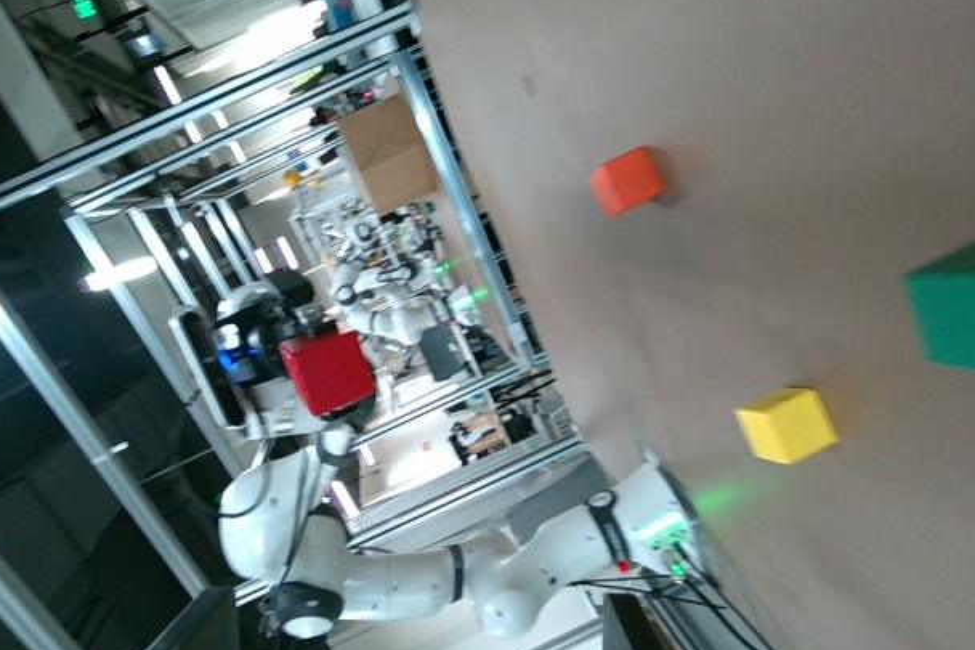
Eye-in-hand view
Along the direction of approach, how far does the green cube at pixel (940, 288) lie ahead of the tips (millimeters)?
129 mm.
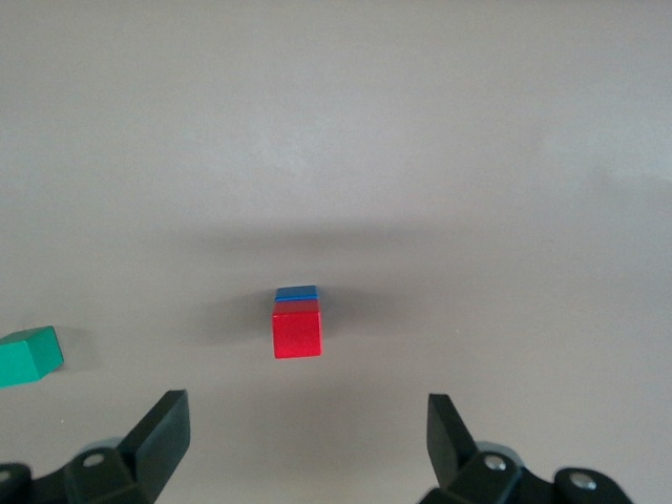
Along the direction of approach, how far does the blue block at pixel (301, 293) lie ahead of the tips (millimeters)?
315 mm.
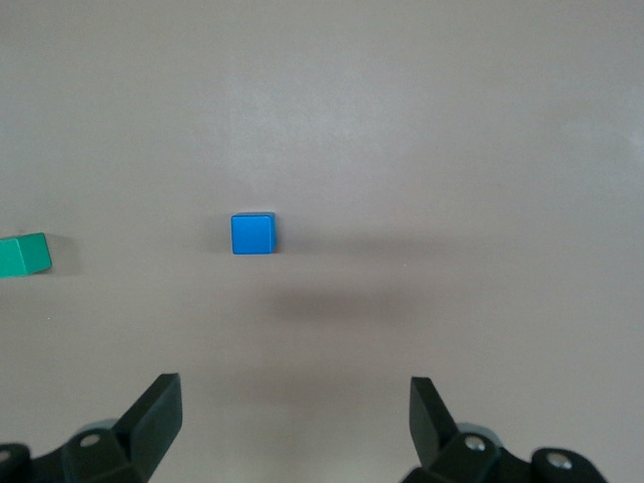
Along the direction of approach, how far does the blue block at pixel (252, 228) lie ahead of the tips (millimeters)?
337 mm.
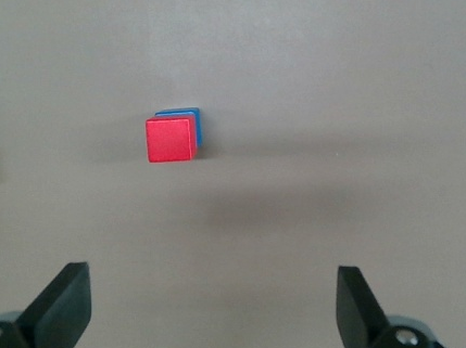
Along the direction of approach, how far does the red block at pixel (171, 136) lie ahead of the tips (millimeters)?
307 mm.
